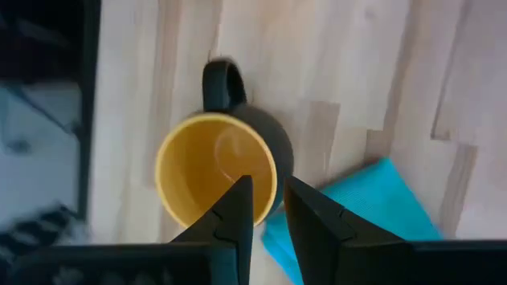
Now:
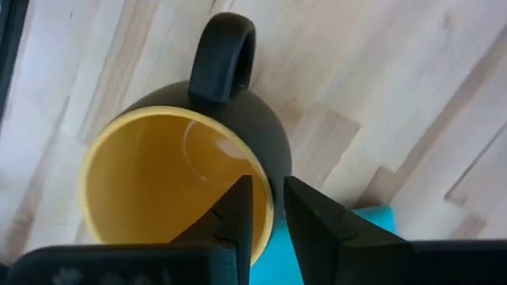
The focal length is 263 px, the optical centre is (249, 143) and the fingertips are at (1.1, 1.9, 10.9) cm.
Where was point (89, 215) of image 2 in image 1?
[167, 205]
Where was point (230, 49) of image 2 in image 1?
[220, 81]
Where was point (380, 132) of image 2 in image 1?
[356, 104]
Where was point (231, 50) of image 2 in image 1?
[221, 82]
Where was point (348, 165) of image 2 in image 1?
[343, 137]
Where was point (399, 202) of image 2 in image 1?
[396, 153]
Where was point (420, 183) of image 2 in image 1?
[405, 132]
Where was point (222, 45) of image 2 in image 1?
[215, 80]
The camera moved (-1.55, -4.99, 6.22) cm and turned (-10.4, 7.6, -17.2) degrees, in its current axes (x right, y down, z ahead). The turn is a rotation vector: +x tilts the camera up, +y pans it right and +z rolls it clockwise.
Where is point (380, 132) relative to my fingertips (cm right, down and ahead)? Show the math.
Match in image 1: (356, 104)
Lens distortion: small
Corrected for the turn = (356, 104) rotated by (10.4, -7.6, 17.2) degrees = (334, 86)
Parallax in x = 334 − 380 = -46 px
Pixels from centre = 334 − 249 = 85 px
Depth = (focal length × move right − pixels from centre × move ahead) / parallax = (263 × (-1.55) − 85 × 6.22) / (-46) = (-407.65 − 528.7) / (-46) = -936.35 / (-46) = 20.4 cm
Right of the camera = (x − centre x) × depth / focal length = (380 − 249) × 20.4 / 263 = 10.2 cm
Down from the camera = (y − centre y) × depth / focal length = (132 − 143) × 20.4 / 263 = -0.9 cm
From the fingertips = (right, down, depth) − fingertips = (10.2, -0.9, 20.4) − (1.1, 1.9, 10.9) = (9.1, -2.8, 9.5) cm
Is that point where the fingertips would close? no
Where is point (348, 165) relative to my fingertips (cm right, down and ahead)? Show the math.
Match in image 1: (343, 137)
Lens distortion: small
Corrected for the turn = (343, 137) rotated by (10.4, -7.6, 17.2) degrees = (311, 113)
Parallax in y = 113 − 165 = -52 px
Pixels from centre = 113 − 143 = -30 px
Depth = (focal length × move down − pixels from centre × move ahead) / parallax = (263 × (-4.99) − (-30) × 6.22) / (-52) = (-1312.37 − (-186.6)) / (-52) = -1125.77 / (-52) = 21.6 cm
Right of the camera = (x − centre x) × depth / focal length = (348 − 249) × 21.6 / 263 = 8.1 cm
Down from the camera = (y − centre y) × depth / focal length = (165 − 143) × 21.6 / 263 = 1.8 cm
From the fingertips = (right, down, depth) − fingertips = (8.1, 1.8, 21.6) − (1.1, 1.9, 10.9) = (7.0, -0.1, 10.7) cm
Is that point where the fingertips would close? no
